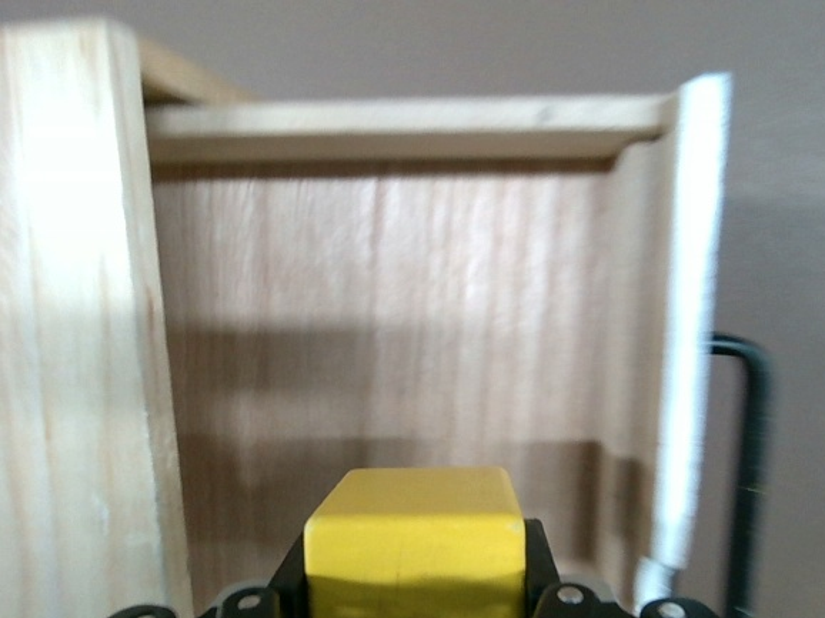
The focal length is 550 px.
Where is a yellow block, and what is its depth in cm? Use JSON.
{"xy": [414, 550], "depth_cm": 12.9}
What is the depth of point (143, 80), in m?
0.152
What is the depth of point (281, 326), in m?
0.229
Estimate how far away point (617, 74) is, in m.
0.320
